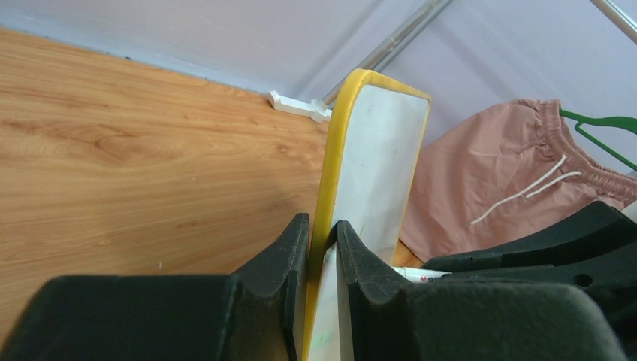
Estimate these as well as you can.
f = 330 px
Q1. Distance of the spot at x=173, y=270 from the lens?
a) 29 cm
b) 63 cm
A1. a) 29 cm

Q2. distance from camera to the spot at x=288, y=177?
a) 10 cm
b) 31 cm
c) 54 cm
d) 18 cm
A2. c) 54 cm

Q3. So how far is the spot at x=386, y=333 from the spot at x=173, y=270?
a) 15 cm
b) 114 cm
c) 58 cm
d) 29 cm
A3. d) 29 cm

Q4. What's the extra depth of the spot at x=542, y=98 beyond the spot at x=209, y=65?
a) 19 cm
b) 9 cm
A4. a) 19 cm

